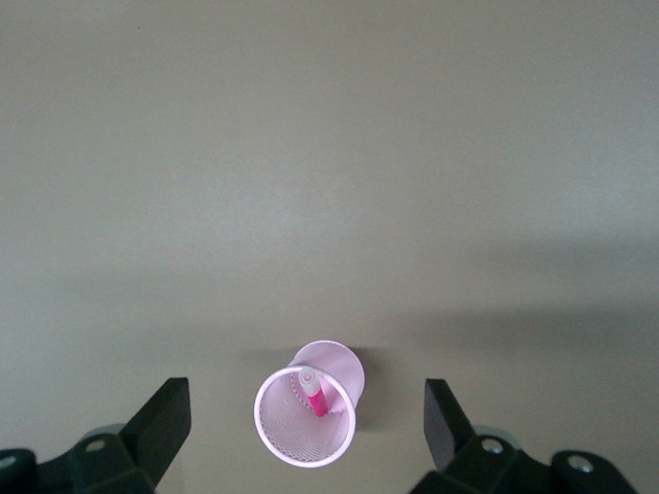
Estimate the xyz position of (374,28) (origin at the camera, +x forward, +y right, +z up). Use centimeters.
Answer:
(40.2, 4.2, 22.6)

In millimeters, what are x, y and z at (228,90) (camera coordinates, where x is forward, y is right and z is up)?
(436, -115, 177)

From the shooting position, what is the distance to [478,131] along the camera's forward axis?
0.39 metres

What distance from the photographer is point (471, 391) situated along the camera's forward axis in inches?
16.00

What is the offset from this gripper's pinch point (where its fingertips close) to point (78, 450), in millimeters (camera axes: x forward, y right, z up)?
(-61, -56, 10)

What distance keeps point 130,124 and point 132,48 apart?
85 millimetres

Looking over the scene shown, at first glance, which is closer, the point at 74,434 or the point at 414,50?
the point at 414,50

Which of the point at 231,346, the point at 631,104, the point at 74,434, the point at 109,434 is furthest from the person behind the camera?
the point at 74,434

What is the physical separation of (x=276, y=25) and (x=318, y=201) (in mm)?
193

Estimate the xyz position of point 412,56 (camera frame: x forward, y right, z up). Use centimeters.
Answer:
(39.6, 8.0, 19.5)

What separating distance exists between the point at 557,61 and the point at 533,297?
22.6cm

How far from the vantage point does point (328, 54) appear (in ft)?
1.35

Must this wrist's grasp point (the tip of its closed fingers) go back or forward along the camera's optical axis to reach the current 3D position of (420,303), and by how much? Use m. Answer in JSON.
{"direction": "forward", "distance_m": 0.247}

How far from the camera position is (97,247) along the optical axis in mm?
480

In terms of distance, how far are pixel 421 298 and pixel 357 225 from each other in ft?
0.33

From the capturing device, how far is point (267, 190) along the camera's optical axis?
435mm

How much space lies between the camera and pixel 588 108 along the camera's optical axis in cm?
37.0

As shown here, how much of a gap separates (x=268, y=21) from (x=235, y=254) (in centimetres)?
25.4

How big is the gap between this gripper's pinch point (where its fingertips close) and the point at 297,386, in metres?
0.28

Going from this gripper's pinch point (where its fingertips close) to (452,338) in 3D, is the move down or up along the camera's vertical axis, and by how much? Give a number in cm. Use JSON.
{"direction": "down", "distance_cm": 2.6}

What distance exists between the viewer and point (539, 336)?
0.39 meters

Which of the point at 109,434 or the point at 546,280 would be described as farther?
the point at 546,280

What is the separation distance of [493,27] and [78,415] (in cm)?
64.8

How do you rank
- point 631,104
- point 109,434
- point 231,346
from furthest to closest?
point 231,346 → point 631,104 → point 109,434

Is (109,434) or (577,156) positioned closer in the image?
(109,434)

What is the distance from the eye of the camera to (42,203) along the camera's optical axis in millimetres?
491

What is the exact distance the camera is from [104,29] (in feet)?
1.51
